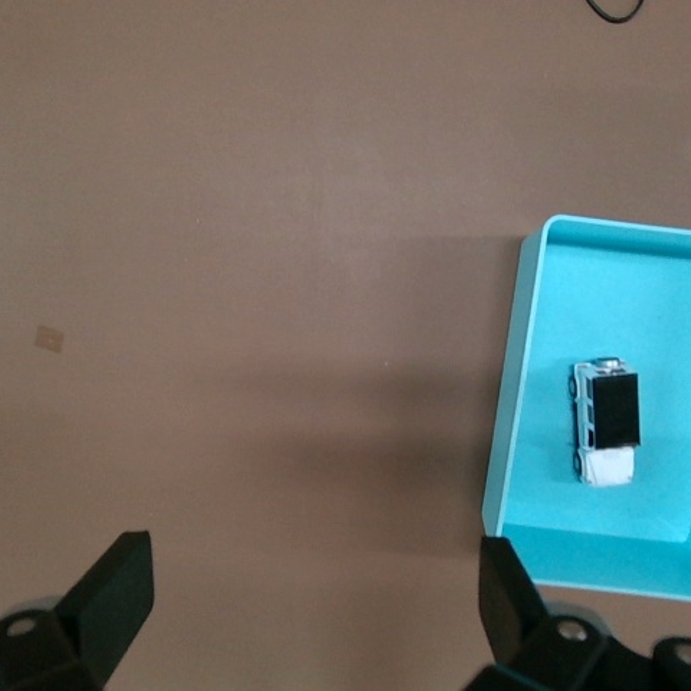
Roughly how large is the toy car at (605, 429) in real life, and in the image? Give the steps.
Actual size ≈ 12.5 cm
Edges: (601, 359), (609, 485)
Size in the image = √((609 - 601)² + (485 - 359)²) = 126 px
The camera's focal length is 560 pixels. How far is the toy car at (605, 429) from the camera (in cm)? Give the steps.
Distance from the camera = focal length × actual size / size in the image = 560 × 12.5 / 126 = 55.6 cm
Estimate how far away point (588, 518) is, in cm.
58.6
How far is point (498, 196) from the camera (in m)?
0.545
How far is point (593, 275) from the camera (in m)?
0.551
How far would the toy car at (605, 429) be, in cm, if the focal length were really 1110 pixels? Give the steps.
Distance from the camera = focal length × actual size / size in the image = 1110 × 12.5 / 126 = 110.1 cm
